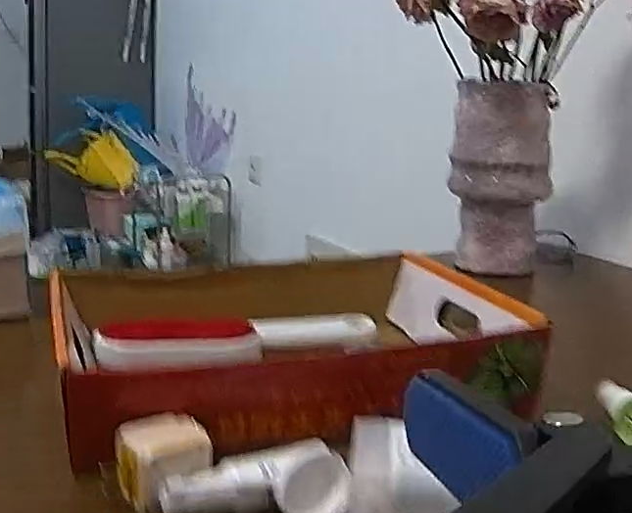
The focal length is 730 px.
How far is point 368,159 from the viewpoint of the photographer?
63.35 inches

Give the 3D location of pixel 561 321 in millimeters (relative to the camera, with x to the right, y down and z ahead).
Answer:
(256, 69, 726)

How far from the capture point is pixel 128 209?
8.601 ft

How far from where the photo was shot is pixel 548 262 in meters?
0.970

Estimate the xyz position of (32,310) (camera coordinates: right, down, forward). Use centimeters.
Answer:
(-27.7, 5.7, 68.5)

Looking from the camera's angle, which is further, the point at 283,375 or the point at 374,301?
the point at 374,301

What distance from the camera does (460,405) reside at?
0.124 metres

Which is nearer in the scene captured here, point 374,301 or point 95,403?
point 95,403

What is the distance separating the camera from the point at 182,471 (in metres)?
0.370

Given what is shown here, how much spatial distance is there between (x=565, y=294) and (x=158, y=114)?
8.622ft

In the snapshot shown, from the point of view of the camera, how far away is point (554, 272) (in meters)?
0.926

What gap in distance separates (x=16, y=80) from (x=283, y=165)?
321.7 cm

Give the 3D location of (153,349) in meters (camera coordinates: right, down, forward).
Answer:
(-0.122, 0.072, 0.546)

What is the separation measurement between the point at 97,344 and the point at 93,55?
9.189 ft

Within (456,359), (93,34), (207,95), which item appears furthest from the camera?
(93,34)

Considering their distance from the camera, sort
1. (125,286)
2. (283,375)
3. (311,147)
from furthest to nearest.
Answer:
(311,147), (125,286), (283,375)

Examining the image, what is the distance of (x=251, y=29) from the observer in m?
2.156

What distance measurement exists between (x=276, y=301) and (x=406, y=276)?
124mm

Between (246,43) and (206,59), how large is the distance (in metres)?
0.398

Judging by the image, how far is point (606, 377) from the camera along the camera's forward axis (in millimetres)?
577

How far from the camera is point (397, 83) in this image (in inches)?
58.27

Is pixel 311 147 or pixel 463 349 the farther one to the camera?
pixel 311 147

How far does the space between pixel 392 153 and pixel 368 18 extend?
30.6cm
